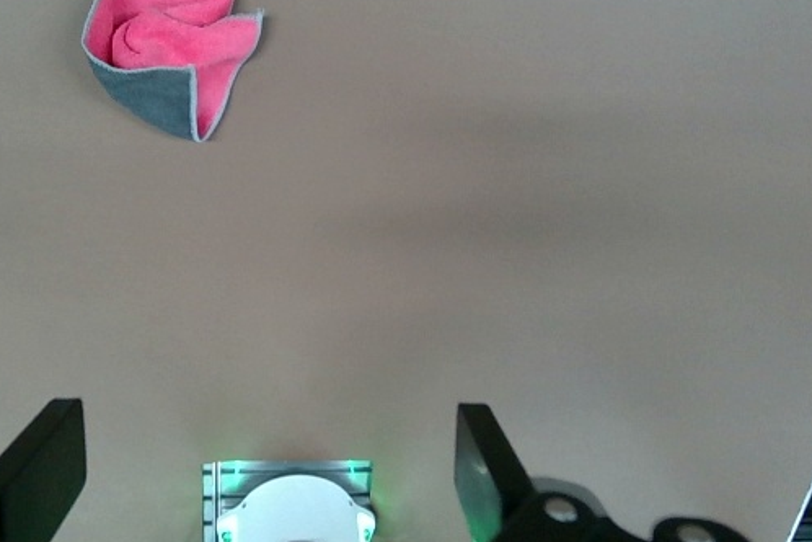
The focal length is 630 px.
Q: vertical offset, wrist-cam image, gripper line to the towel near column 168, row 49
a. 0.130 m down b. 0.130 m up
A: b
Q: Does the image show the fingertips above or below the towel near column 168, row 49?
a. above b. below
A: b
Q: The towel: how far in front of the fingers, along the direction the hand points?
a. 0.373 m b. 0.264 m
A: a
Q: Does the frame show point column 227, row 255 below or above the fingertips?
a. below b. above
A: b
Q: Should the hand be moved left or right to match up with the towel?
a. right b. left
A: b
